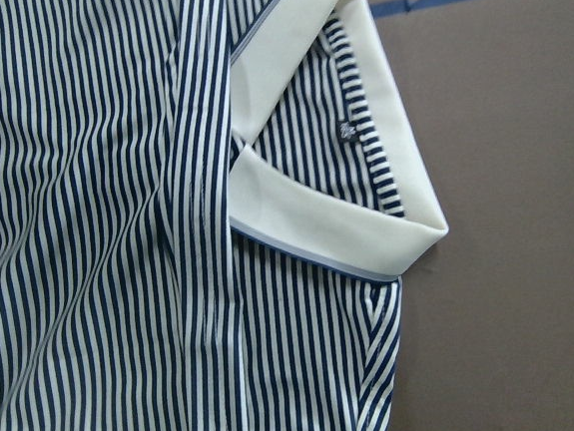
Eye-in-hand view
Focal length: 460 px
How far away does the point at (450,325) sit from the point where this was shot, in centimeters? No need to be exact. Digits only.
26
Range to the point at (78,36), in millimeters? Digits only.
300
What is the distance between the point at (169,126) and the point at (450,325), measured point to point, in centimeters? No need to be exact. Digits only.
20
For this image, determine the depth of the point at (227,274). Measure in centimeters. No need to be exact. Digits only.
26
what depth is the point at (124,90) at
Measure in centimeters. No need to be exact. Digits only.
29
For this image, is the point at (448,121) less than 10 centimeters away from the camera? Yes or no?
No
